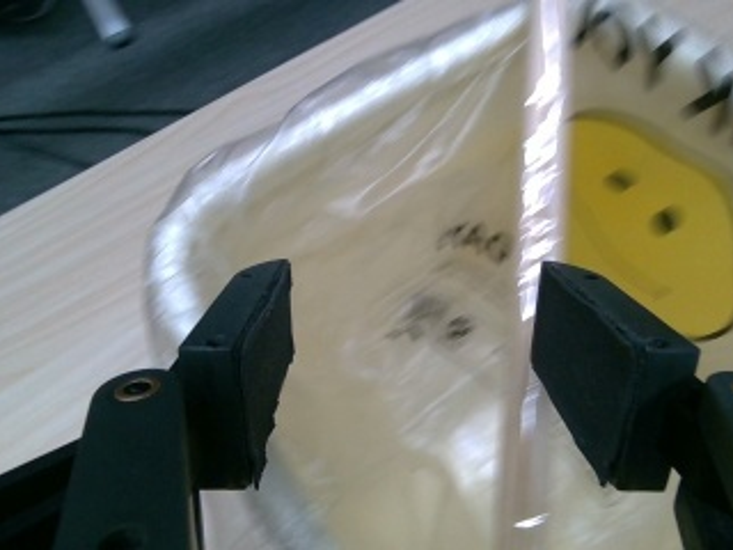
Q: Not the pixel distance, the real one: how far is the yellow label seen at [651, 230] from the spot at [168, 179]?
A: Just about 28 cm.
Q: I need to know which is nearer the camera, the yellow label seen at [651, 230] or the spot at [314, 431].
A: The yellow label seen at [651, 230] is closer to the camera.
Q: If I drew a straight line from the spot at [314, 431] to the spot at [81, 101], how long would it be?
A: My estimate is 143 cm.
